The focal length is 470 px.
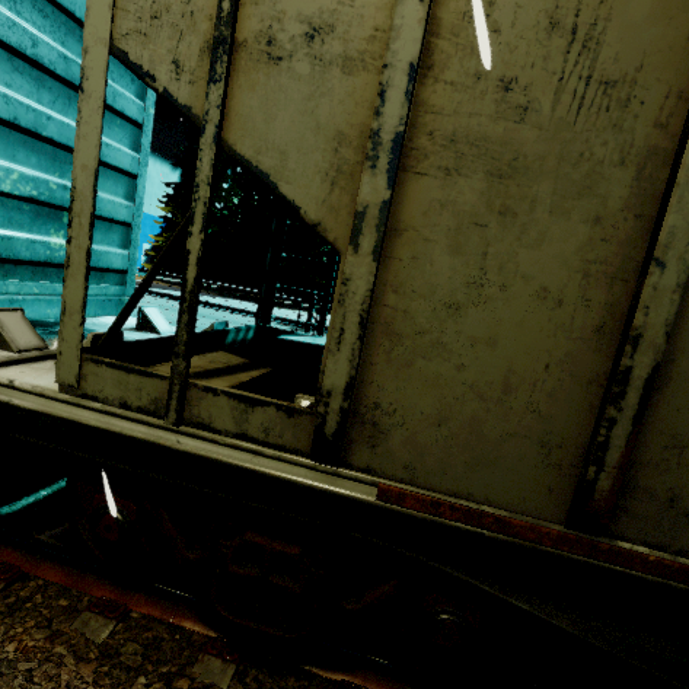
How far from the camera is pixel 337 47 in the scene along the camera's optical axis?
2.03m

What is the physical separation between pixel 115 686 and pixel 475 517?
2.12 metres

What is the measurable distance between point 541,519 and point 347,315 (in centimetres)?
123

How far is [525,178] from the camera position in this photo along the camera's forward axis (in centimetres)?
194

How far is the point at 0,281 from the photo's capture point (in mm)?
3800

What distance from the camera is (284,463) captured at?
7.34ft

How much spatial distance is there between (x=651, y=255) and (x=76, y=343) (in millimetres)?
2631

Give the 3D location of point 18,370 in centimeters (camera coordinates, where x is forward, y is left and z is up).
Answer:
(268, 192, -16)

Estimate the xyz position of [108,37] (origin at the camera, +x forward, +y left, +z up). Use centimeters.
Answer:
(219, 110, 142)

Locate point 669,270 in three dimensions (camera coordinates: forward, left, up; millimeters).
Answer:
(1798, -1212, 272)

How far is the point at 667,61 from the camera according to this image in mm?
1813

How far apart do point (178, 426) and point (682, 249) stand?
2.27 metres

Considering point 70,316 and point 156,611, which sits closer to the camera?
point 70,316

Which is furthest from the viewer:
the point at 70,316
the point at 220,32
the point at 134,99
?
the point at 134,99

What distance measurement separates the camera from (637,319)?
1831mm

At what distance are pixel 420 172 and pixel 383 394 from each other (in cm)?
96

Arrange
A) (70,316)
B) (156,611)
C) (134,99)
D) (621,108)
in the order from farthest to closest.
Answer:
1. (134,99)
2. (156,611)
3. (70,316)
4. (621,108)

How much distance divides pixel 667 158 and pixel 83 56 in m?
2.57

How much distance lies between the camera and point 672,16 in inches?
70.9

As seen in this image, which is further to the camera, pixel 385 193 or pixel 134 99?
pixel 134 99

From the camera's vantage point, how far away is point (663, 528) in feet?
6.40

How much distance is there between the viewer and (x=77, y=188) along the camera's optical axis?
7.53 ft

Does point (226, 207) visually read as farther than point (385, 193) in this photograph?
Yes
